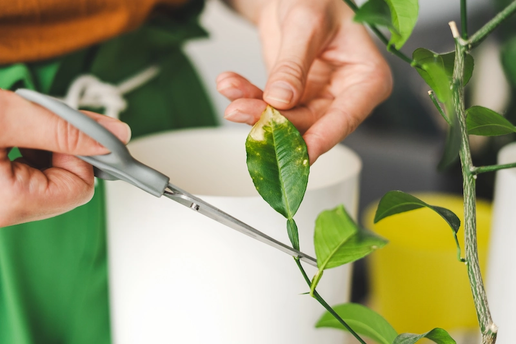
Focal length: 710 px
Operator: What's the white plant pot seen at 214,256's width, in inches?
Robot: 6.5 inches
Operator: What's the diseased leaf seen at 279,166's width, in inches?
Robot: 1.3 inches
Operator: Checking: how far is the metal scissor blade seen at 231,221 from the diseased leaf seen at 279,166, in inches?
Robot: 1.8 inches
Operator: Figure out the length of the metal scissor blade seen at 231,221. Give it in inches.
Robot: 3.9 inches
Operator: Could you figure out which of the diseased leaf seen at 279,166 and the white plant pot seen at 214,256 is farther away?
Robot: The white plant pot
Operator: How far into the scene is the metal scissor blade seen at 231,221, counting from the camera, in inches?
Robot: 16.2 inches
